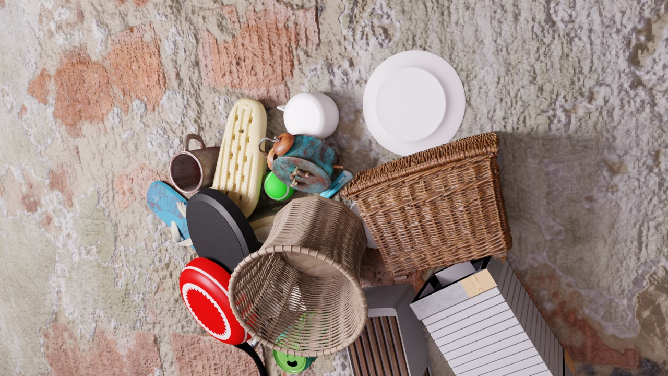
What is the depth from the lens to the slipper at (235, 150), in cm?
99.6
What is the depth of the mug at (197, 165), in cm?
103.0
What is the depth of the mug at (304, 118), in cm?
92.1
